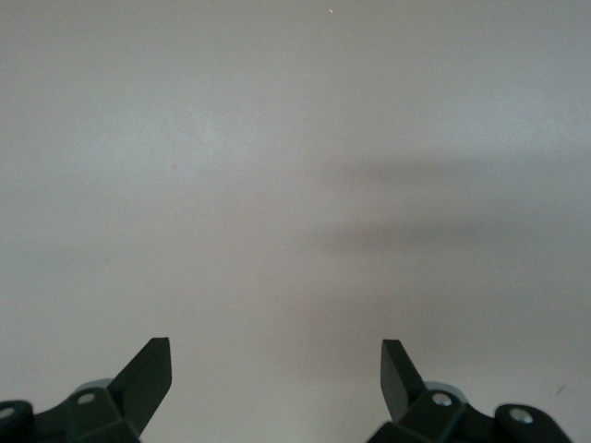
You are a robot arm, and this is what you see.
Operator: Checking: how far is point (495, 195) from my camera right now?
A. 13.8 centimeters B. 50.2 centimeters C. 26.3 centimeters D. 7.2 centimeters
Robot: B.
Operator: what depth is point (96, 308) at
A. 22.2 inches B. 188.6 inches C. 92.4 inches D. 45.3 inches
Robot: A.
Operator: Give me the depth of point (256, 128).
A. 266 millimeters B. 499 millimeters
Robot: B.
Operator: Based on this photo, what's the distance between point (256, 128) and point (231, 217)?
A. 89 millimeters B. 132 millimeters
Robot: B.
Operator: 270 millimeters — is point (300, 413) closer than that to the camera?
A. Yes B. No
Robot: B.
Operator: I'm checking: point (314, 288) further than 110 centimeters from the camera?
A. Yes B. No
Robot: B.
